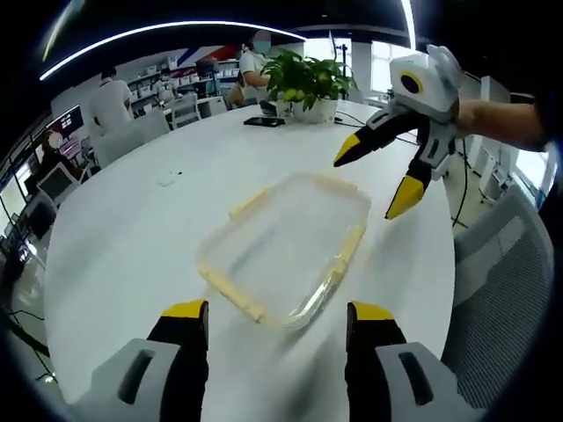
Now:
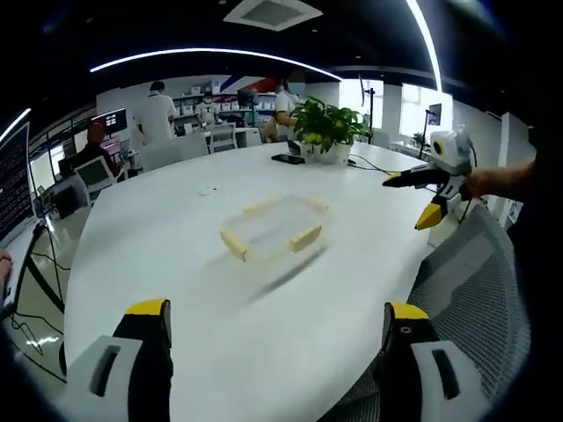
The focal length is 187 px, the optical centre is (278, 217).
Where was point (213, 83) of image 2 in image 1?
[169, 60]
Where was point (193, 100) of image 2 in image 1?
[150, 80]
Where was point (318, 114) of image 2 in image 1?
[295, 68]
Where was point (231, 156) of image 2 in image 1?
[196, 128]
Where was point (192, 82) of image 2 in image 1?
[146, 62]
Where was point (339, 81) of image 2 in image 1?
[304, 41]
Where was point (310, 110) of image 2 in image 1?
[285, 64]
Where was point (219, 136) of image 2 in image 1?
[181, 111]
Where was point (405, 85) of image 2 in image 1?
[374, 42]
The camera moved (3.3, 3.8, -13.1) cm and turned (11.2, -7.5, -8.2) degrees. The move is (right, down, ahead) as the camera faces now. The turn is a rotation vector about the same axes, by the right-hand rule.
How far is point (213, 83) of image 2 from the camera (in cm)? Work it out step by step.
In image 1: (169, 60)
Lens distortion: too large to triangulate
Estimated depth ≈ 453.0 cm
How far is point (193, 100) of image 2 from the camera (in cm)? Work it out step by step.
In image 1: (150, 80)
Lens distortion: too large to triangulate
Estimated depth ≈ 446.1 cm
